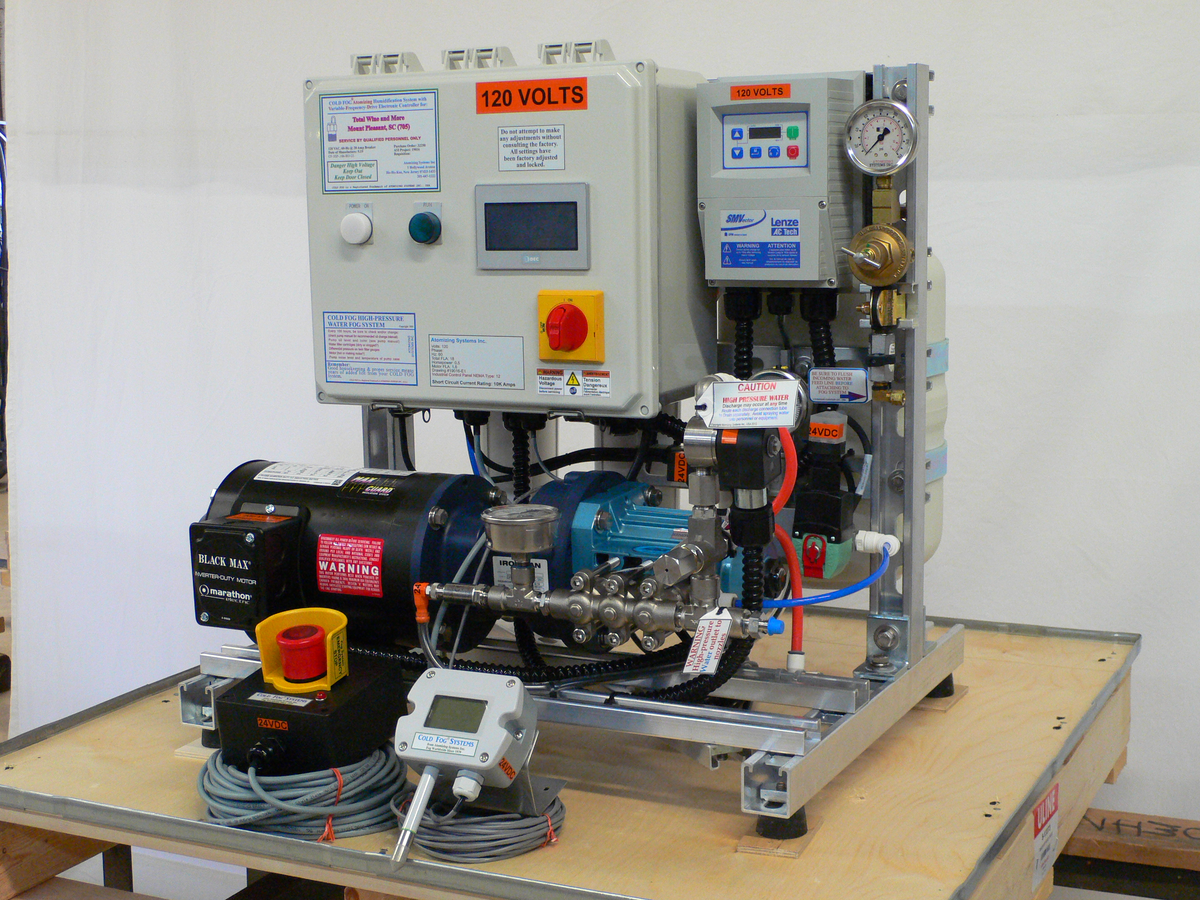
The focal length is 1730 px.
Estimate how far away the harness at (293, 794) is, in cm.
151.0
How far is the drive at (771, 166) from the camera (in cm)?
161.4
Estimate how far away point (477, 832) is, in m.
1.418
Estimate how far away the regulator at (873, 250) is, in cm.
157.0
